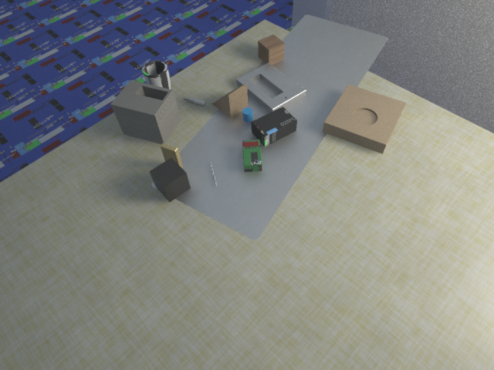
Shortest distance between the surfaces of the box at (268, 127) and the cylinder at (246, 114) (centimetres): 2.7 cm
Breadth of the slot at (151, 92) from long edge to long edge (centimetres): 2.4 cm
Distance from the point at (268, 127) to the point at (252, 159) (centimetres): 7.6 cm
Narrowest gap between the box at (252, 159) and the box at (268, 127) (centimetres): 0.7 cm
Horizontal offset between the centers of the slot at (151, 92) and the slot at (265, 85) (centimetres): 23.0 cm
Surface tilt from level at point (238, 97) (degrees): 90°
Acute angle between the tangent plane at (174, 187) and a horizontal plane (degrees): 90°
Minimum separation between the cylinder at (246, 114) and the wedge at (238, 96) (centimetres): 1.5 cm
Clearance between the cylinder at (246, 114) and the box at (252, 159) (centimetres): 6.6 cm
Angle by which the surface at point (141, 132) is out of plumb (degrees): 0°
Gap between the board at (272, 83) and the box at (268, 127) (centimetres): 1.7 cm
